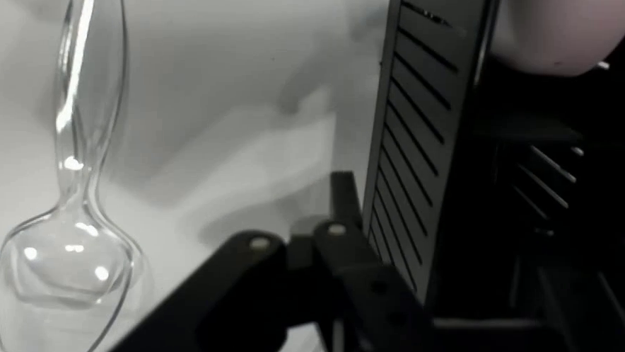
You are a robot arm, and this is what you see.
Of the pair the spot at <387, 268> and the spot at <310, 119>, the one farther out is the spot at <310, 119>.
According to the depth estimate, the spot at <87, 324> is 0.271 m from the camera.
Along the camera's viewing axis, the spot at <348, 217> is 0.135 m out.
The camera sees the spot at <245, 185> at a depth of 0.250 m.
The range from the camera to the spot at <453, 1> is 0.139 m.
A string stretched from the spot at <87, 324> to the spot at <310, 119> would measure 0.157 m.
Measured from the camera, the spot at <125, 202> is 0.246 m away.
